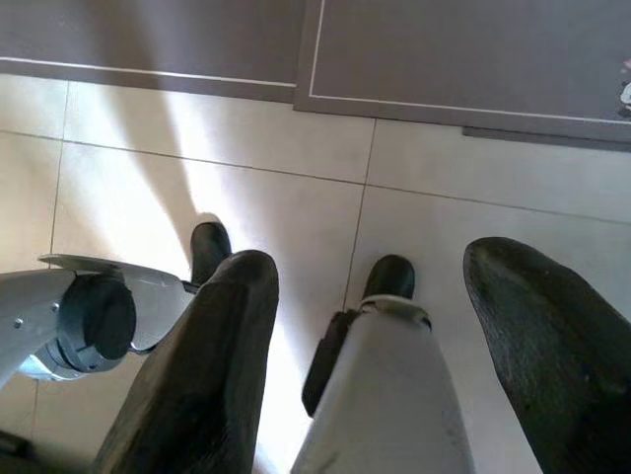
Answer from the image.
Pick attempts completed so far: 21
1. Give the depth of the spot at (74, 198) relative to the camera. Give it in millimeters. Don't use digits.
seven hundred sixteen millimetres
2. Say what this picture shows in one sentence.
Dark, rounded gripper fingers and grey robot parts are seen from above over a pale tiled floor with dark grey mats along the top.
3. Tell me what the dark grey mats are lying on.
The pale tiled floor
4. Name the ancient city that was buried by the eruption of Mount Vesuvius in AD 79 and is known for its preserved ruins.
The city was Pompeii.
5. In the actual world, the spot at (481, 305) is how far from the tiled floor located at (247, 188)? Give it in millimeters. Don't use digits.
five hundred seventy-four millimetres
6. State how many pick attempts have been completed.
21 pick attempts
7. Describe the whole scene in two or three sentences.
The view looks down at a light tiled floor, with dark grey mats edged by a thin pale line along the top. Two black, rounded fingers reach in from the bottom, with grey mechanical parts and black rounded tips around them. Bright light and a soft shadow fall across the tiles on the left.
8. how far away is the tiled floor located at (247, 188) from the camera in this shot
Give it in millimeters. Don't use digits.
six hundred forty-three millimetres
